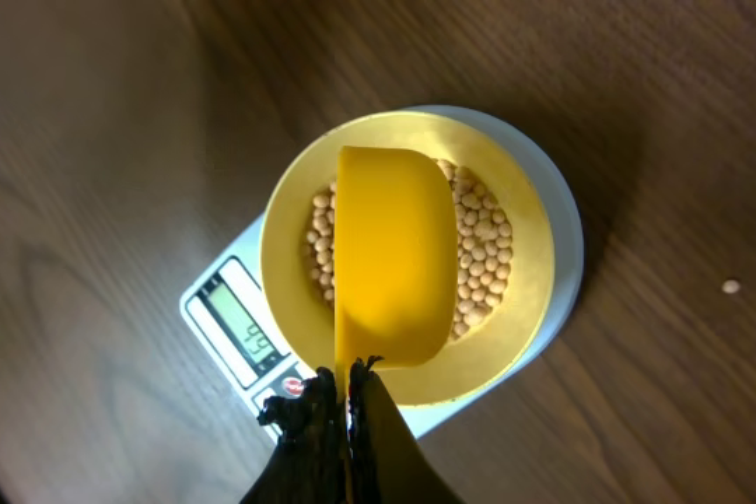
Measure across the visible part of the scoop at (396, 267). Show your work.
Real span ≈ 6.1 cm
Edge pixels: (396, 149), (396, 367)
Span in pixels = 367 − 149 = 218 px
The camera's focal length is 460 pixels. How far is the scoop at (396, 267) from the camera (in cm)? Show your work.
Depth = focal length × real span ÷ span in pixels = 460 × 6.1 ÷ 218 = 12.9 cm
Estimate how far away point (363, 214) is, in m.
0.119
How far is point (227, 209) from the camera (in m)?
0.296
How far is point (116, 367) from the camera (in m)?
0.329
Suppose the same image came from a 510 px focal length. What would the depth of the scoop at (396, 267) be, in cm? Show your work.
Depth = focal length × real span ÷ span in pixels = 510 × 6.1 ÷ 218 = 14.3 cm
